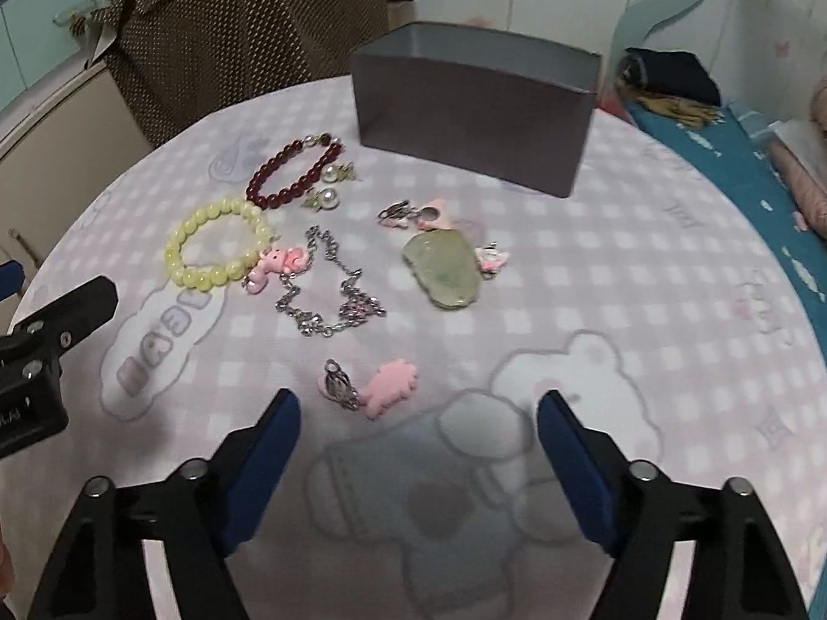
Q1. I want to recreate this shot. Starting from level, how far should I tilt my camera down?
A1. 56°.

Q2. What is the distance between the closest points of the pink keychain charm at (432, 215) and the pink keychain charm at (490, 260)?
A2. 2.0 cm.

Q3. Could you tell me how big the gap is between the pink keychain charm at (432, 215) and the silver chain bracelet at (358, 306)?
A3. 3.9 cm.

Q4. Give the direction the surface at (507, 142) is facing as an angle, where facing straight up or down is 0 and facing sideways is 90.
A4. 89°.

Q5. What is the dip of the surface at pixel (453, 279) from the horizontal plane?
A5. 6°.

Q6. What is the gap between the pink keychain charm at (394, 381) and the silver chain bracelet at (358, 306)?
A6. 1.3 cm.

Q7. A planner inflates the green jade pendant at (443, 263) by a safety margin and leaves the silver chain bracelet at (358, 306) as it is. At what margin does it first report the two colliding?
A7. 1.9 cm.

